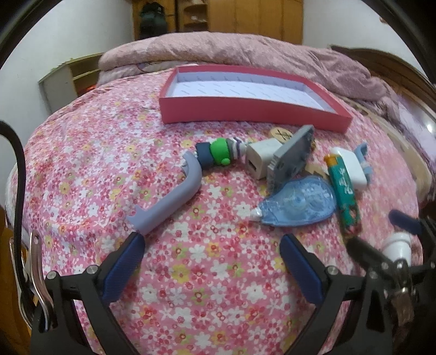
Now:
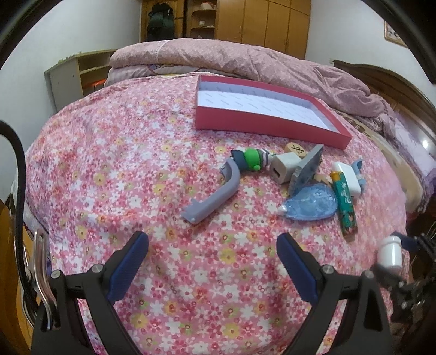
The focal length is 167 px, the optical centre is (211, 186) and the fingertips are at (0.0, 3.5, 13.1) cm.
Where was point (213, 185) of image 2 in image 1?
[172, 187]
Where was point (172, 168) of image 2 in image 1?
[130, 170]
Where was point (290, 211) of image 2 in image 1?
[266, 216]
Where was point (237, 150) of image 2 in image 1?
[206, 142]
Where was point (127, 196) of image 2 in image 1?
[87, 204]
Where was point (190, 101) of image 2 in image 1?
[163, 94]
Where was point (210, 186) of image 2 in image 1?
[168, 188]
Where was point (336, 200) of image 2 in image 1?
[334, 195]
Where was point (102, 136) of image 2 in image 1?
[70, 144]
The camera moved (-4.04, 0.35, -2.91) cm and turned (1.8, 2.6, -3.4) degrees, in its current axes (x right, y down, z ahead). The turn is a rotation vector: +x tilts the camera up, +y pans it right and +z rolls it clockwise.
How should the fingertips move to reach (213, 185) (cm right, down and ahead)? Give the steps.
Match in image 1: (172, 187)
Lens distortion: small
Without the rotation = (172, 187) rotated by (-1.8, -2.6, 3.4) degrees = (164, 190)
Parallax in x = 164 - 213 = -49 px
Pixels from centre = 164 - 211 = -47 px
Depth = (focal length * move right - pixels from centre * move ahead) / parallax = (167 * (-4.04) - (-47) * (-2.91)) / (-49) = (-674.68 - 136.77) / (-49) = -811.45 / (-49) = 16.6 cm
Right of the camera = (x - centre x) * depth / focal length = (213 - 211) * 16.6 / 167 = 0.2 cm
Down from the camera = (y - centre y) * depth / focal length = (185 - 186) * 16.6 / 167 = -0.1 cm
Offset = (right, down, depth) - fingertips = (0.2, -0.1, 16.6) - (0.0, 3.5, 13.1) = (0.2, -3.6, 3.5) cm
Between the fingers? no
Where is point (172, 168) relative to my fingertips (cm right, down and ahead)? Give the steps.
Match in image 1: (130, 170)
Lens distortion: too large to triangulate
Estimated depth: about 16.8 cm
Right of the camera = (x - centre x) * depth / focal length = (172 - 211) * 16.8 / 167 = -3.9 cm
Down from the camera = (y - centre y) * depth / focal length = (168 - 186) * 16.8 / 167 = -1.8 cm
Offset = (right, down, depth) - fingertips = (-3.9, -1.8, 16.8) - (0.0, 3.5, 13.1) = (-3.9, -5.3, 3.7) cm
Between the fingers? no
